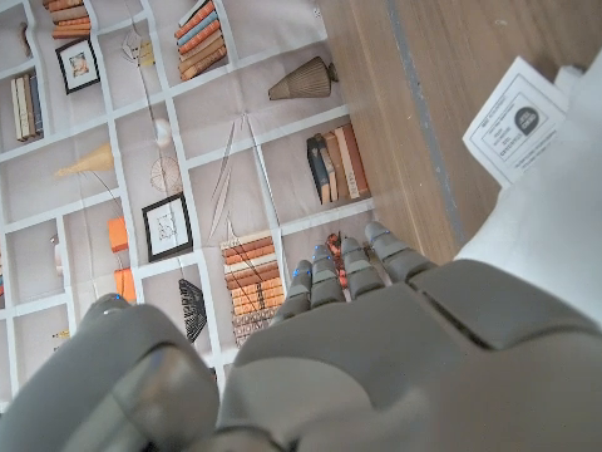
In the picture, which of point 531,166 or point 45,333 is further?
point 45,333

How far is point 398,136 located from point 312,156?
0.23 m

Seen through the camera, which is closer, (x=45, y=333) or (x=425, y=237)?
(x=425, y=237)

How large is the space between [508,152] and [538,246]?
0.147 feet

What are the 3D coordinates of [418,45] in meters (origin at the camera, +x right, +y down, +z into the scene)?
(0.092, -0.131, 0.232)

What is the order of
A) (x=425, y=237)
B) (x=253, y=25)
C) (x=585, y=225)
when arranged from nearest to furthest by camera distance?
1. (x=585, y=225)
2. (x=425, y=237)
3. (x=253, y=25)

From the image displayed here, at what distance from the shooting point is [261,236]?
0.53 m

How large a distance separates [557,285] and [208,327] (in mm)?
508

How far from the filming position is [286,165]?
538 mm

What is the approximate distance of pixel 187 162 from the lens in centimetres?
55.7

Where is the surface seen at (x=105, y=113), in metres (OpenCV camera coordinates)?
(-0.428, -0.226, 0.590)

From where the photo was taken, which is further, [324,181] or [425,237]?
[324,181]

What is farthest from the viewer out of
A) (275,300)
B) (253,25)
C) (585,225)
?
(253,25)

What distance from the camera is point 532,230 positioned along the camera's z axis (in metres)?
0.14

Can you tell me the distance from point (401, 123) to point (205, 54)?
46.9 cm

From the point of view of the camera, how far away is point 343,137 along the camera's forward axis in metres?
0.53

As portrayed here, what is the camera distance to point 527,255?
14.2 cm

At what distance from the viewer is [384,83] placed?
0.32 meters

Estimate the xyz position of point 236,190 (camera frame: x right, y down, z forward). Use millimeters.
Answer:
(-128, -64, 541)

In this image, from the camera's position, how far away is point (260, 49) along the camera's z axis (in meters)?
0.56

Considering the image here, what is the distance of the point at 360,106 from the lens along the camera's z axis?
1.453ft

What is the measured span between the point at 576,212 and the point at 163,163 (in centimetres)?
60.4

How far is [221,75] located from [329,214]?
34.1 centimetres
